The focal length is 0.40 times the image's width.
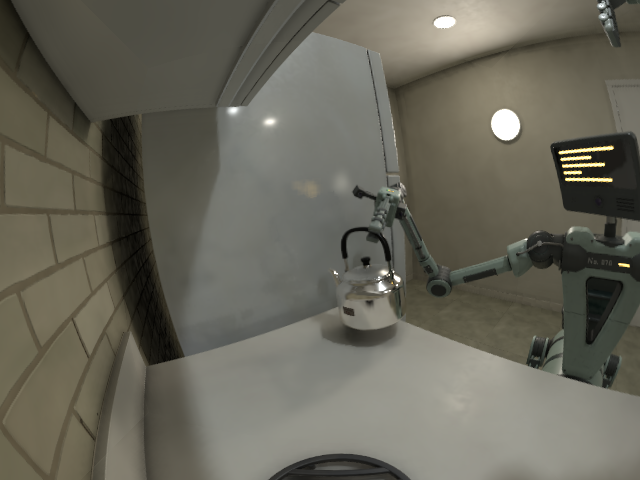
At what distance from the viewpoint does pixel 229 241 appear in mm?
607

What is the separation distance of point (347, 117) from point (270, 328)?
699 mm

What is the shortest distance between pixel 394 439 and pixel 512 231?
2.471 meters

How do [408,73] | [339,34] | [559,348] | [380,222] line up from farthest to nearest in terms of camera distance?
1. [408,73]
2. [339,34]
3. [559,348]
4. [380,222]

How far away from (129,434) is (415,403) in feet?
1.359

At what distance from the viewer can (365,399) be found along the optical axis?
1.101 feet

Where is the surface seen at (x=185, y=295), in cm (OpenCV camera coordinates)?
(-33.1, 13.6, 55.4)

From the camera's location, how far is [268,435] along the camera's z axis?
10.89 inches

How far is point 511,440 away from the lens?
183 mm

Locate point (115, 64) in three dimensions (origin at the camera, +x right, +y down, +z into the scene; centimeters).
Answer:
(-27.6, -23.7, 20.3)

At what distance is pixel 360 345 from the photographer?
1.610 ft

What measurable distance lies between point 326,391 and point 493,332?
1.966m

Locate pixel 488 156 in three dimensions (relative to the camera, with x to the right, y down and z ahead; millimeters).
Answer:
(1653, -819, 2018)

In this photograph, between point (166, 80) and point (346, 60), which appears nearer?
point (166, 80)

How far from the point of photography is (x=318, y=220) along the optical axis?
74.0 cm

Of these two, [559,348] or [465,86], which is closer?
[559,348]

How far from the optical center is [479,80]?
183.3 centimetres

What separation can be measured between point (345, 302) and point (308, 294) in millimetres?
271

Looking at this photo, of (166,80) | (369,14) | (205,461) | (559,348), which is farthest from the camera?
(369,14)

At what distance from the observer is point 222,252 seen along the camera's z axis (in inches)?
23.59

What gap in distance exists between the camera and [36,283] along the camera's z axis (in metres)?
0.139

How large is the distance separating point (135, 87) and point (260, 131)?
368 millimetres

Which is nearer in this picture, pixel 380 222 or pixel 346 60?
pixel 380 222
